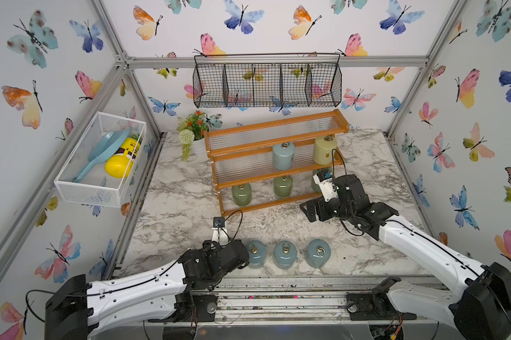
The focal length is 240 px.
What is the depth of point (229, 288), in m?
0.814
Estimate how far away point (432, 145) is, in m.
0.965
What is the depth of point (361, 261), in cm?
84.9
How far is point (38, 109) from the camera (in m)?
0.639
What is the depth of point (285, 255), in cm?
78.4
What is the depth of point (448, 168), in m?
0.886
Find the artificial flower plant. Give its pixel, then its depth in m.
(193, 126), 1.053 m
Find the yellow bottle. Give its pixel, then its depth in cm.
(119, 165), 71.0 cm
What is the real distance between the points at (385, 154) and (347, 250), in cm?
52.9
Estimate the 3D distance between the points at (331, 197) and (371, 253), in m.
0.311
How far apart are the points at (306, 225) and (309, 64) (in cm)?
62.0
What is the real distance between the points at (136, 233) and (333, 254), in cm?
72.5
